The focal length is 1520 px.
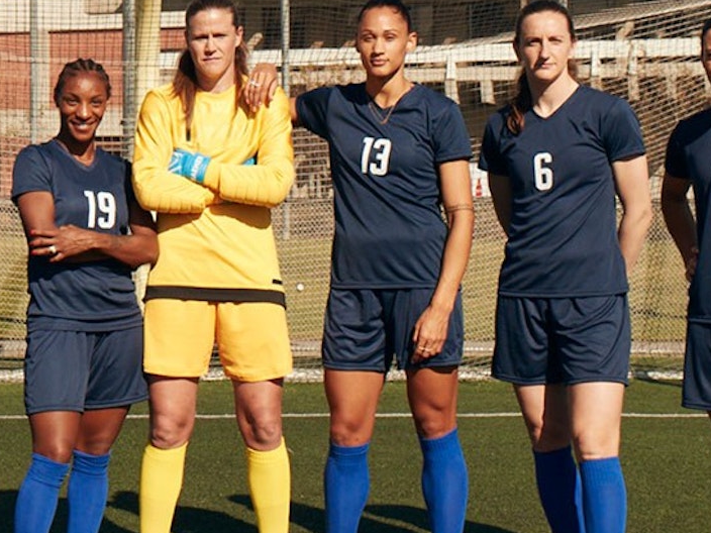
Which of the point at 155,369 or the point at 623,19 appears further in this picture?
the point at 623,19

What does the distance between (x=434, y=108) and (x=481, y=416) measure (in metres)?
4.83

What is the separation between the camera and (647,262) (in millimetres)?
17854

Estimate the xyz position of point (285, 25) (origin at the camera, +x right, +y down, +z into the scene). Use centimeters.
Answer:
(-51, -174, 1099)

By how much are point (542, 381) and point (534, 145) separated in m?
0.75

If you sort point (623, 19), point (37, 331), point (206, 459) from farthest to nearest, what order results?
1. point (623, 19)
2. point (206, 459)
3. point (37, 331)

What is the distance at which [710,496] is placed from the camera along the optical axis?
696 centimetres

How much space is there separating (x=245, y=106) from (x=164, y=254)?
0.54 m

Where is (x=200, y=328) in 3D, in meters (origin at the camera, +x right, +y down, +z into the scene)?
(-0.49, 0.19, 4.73)

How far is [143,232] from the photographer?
4.78 meters

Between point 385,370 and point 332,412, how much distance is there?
23 centimetres

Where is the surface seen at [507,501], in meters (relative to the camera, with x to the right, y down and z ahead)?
(0.67, 1.04, 6.84)

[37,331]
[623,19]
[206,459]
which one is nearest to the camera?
[37,331]

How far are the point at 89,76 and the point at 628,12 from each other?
827 cm

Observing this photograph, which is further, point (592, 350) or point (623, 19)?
point (623, 19)

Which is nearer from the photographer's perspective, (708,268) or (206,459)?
(708,268)

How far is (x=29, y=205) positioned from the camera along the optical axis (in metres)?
4.60

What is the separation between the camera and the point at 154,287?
15.7 feet

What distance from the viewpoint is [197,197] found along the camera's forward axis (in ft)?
15.3

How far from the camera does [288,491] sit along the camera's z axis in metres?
4.97

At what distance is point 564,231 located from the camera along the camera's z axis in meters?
4.80

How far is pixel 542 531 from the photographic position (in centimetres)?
624

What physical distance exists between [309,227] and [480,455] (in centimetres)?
633
